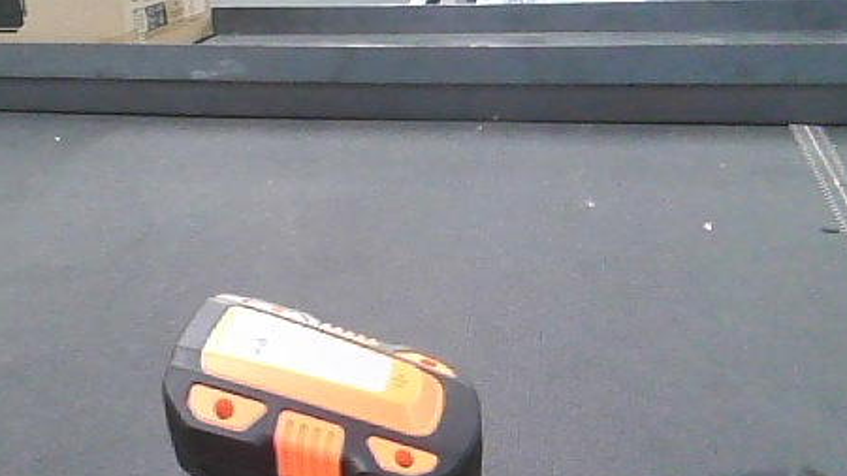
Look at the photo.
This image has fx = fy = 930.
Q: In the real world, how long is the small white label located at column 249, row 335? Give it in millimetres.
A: ~59 mm
